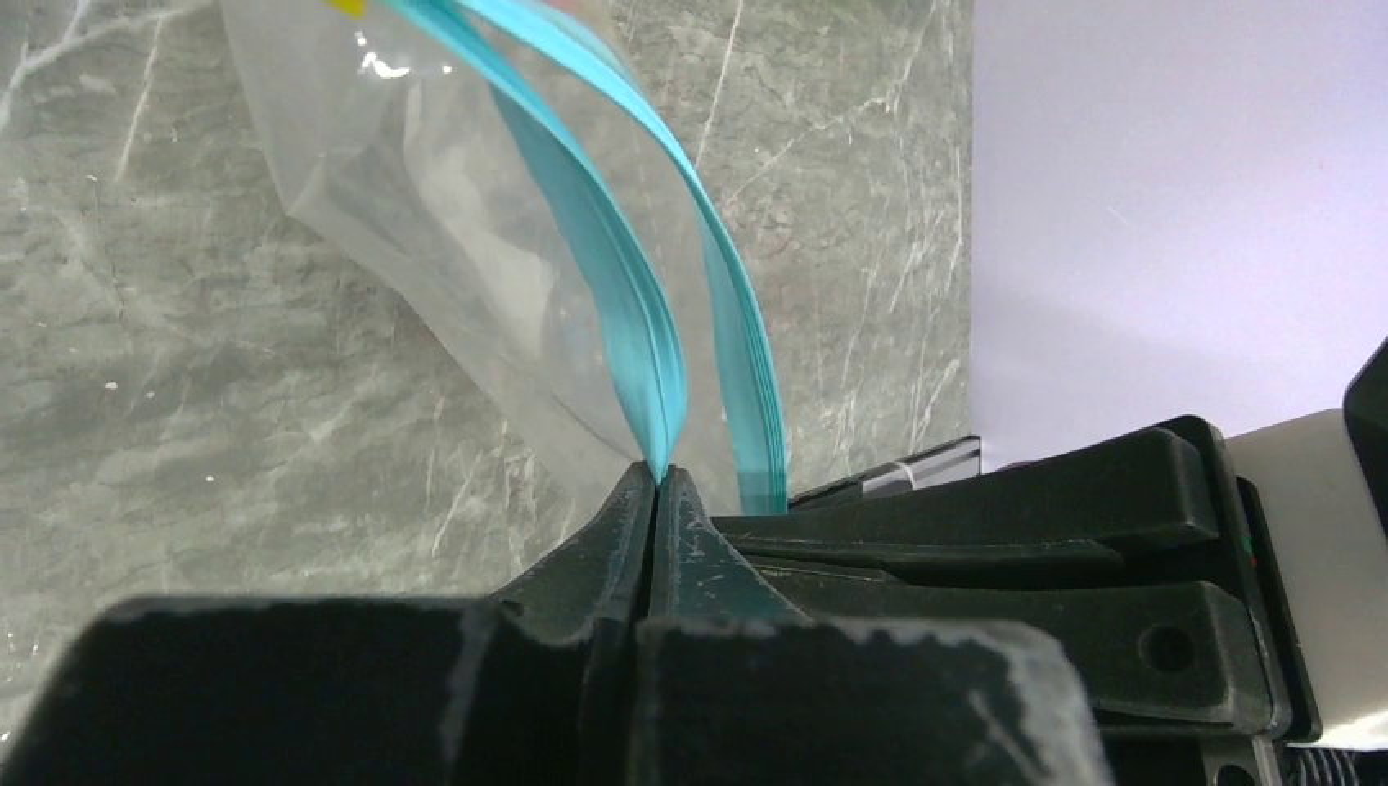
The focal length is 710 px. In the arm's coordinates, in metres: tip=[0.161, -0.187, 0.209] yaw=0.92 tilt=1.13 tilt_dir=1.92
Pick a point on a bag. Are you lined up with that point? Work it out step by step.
Bag: pixel (475, 154)
Spot straight below the gripper: (298, 429)
Gap right in the image ≈ 0.071 m
Gap up in the image ≈ 0.123 m
Image right, in the arm's axes = (cos(yaw), sin(yaw)) = (cos(0.92), sin(0.92)) = (0.606, 0.796)
Image up, in the arm's axes = (-sin(yaw), cos(yaw)) = (-0.796, 0.606)
Move = gap right × image right + gap up × image up = 0.071 × (0.606, 0.796) + 0.123 × (-0.796, 0.606) = (-0.055, 0.131) m
Goal = tip + move = (0.161, -0.187) + (-0.055, 0.131) = (0.106, -0.056) m
Length of the move = √((-0.055)² + 0.131²) = 0.142 m
Lined up (within 0.02 m)? 0.142 ≥ 0.02, so no
